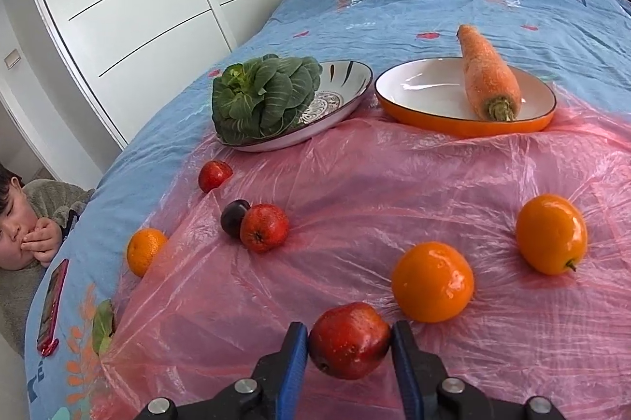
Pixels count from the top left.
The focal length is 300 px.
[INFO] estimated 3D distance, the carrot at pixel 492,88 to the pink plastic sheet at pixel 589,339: 191 millimeters
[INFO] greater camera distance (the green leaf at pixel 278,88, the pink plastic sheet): The green leaf
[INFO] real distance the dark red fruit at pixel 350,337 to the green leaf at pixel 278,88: 219 millimeters
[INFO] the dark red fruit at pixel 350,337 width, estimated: 33 millimeters
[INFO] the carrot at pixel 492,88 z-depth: 189 millimeters
